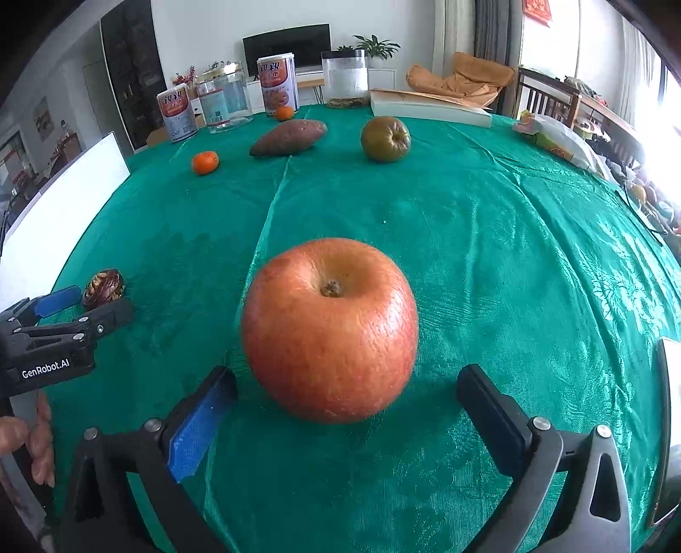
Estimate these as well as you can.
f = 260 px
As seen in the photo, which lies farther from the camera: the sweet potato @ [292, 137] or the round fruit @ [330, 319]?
sweet potato
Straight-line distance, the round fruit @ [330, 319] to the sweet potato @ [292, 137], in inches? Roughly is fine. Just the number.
9
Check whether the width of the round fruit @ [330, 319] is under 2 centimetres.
no
